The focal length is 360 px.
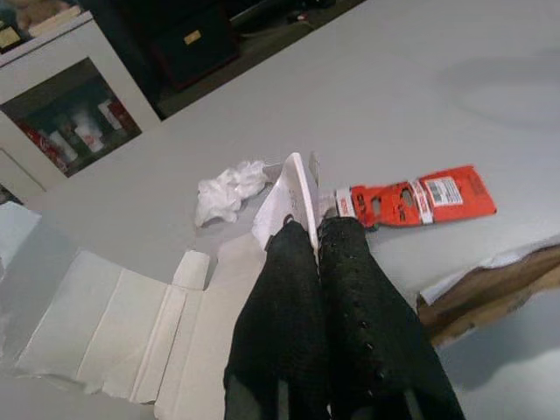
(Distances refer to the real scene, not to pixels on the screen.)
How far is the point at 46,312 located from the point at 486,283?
20.2 centimetres

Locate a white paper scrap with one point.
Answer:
(290, 197)

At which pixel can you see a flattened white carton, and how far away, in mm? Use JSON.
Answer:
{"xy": [131, 324], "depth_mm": 183}

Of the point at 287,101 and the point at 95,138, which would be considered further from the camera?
the point at 95,138

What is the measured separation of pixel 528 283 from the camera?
0.17 m

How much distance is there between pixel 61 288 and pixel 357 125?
0.29 m

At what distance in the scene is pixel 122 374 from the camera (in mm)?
172

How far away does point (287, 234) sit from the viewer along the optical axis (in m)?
0.08

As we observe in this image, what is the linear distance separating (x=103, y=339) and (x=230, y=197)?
0.587 ft

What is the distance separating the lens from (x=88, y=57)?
35.52 inches

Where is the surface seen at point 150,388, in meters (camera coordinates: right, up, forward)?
(-0.067, -0.087, 0.176)

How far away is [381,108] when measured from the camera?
1.205 feet

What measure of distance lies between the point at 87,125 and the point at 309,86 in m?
0.80

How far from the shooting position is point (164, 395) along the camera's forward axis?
17.5cm

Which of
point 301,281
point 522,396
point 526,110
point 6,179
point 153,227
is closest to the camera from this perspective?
point 301,281

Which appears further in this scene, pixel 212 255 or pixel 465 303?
pixel 212 255

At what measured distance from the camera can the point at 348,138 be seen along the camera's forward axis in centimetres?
34.9

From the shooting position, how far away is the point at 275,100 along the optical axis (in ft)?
1.60

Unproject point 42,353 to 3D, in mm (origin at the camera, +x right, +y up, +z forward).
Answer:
(-104, -60, 152)
